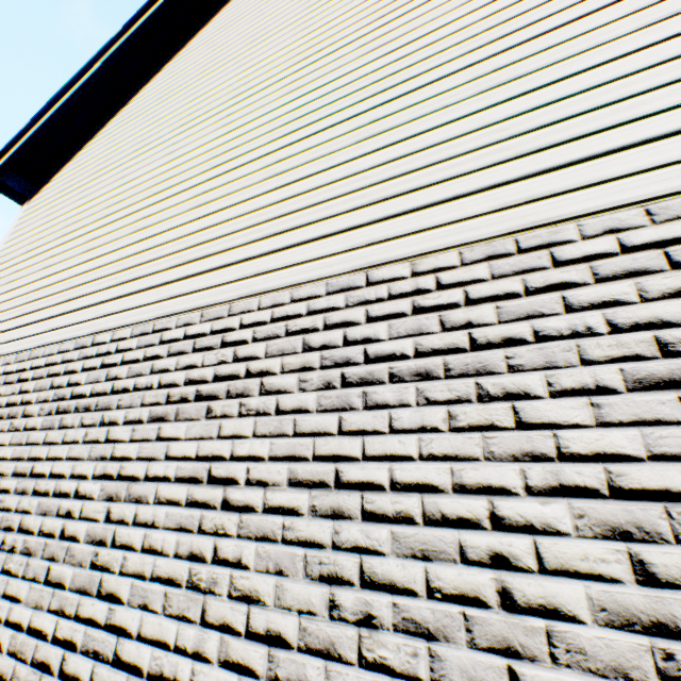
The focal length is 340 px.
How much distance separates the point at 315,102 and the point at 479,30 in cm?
136

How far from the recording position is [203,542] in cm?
171

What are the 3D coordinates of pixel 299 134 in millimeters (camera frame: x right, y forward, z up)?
(-352, 2930, 1772)

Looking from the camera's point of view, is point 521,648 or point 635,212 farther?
point 635,212

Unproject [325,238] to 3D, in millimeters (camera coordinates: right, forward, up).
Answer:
(-102, 2246, 670)

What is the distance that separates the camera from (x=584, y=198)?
1597 millimetres

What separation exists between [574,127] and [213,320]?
241cm

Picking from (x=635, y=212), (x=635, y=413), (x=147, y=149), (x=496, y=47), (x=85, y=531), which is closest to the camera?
(x=635, y=413)

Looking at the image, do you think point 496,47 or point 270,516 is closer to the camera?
point 270,516

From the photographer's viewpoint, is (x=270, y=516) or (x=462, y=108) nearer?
(x=270, y=516)

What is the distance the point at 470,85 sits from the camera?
2.26 meters

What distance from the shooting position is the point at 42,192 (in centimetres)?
570

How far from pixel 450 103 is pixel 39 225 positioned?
5.83 meters

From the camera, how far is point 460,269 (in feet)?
5.65

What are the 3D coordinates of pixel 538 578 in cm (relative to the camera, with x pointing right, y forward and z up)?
(65, 112, -78)

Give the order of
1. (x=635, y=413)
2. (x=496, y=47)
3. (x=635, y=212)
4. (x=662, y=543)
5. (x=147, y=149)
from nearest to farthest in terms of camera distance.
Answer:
(x=662, y=543), (x=635, y=413), (x=635, y=212), (x=496, y=47), (x=147, y=149)

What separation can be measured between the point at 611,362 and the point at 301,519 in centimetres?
143

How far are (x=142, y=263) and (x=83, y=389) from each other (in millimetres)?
1224

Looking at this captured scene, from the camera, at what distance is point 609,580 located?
3.45 feet

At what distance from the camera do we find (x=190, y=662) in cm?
149

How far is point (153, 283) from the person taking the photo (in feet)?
9.66

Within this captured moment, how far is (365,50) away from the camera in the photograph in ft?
9.98

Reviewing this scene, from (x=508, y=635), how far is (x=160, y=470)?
6.13 ft
